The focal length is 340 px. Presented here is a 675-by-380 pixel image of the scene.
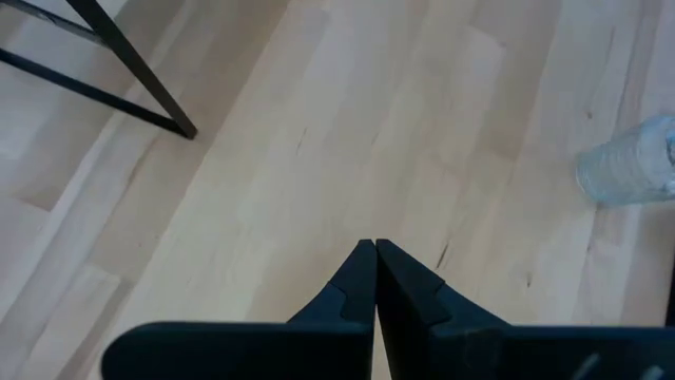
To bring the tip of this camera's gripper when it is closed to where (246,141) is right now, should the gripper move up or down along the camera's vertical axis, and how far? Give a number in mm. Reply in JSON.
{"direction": "up", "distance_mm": 67}

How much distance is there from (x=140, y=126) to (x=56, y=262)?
0.133 metres

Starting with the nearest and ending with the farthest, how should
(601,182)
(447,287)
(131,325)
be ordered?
(447,287) → (131,325) → (601,182)

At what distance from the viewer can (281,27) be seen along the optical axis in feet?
1.142

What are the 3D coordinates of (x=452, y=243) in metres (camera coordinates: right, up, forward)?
(0.106, -0.047, 0.321)

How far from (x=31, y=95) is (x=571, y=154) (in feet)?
1.727

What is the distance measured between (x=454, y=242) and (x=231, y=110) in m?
0.245

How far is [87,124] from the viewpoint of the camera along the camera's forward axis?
1.002 ft

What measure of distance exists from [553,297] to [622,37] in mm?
318

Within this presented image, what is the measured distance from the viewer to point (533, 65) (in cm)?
37.3

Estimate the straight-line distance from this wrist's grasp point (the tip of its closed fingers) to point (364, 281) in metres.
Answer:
0.035

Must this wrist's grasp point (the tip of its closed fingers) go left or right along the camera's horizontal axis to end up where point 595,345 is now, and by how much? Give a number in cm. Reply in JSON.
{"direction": "right", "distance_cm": 1.6}

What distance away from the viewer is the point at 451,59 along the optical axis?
36.3 cm

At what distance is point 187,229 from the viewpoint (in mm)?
297

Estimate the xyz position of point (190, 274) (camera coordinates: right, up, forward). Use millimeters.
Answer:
(-128, -69, 289)

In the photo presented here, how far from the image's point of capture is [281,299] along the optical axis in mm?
293

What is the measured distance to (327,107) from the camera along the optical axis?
0.336 metres

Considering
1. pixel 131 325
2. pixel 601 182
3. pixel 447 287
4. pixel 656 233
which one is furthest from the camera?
pixel 656 233

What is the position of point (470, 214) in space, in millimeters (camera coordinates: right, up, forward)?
(126, -20, 329)

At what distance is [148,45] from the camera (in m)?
0.328

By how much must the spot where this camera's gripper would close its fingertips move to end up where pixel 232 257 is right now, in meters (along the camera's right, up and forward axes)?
(-0.104, -0.036, 0.187)

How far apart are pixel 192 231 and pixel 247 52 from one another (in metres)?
0.182

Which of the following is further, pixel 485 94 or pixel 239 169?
pixel 485 94

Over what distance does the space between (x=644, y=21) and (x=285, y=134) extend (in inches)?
17.70

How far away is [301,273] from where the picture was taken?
0.300 meters

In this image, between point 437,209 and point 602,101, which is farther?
point 602,101

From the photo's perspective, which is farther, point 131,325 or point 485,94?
point 485,94
